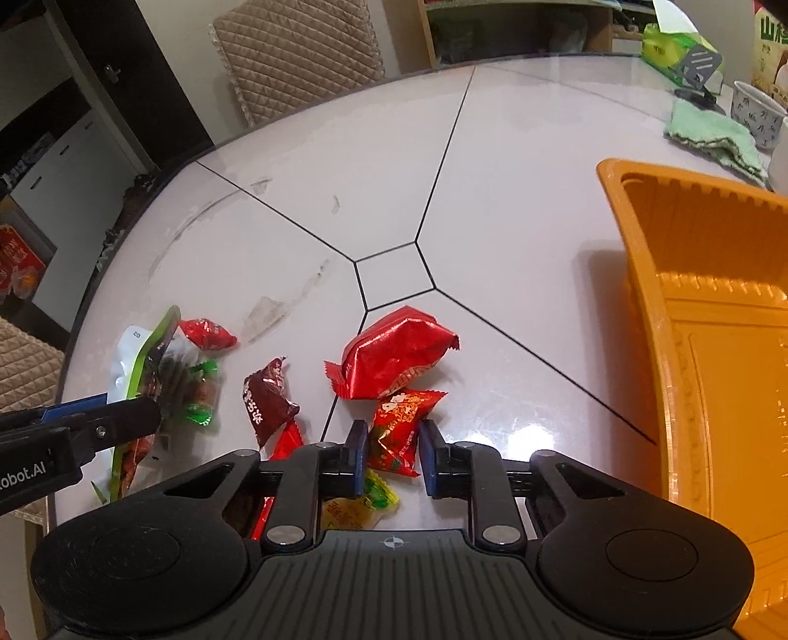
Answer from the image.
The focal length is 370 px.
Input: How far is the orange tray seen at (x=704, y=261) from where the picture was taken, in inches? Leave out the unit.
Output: 6.8
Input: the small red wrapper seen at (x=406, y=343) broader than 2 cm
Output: yep
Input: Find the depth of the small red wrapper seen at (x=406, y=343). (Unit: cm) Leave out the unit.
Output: 17.5
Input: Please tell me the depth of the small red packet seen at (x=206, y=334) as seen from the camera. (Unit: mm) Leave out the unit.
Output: 223
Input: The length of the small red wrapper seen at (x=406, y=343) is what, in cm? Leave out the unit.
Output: 5.8
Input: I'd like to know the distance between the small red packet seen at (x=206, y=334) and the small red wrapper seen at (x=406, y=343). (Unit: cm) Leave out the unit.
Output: 13.9
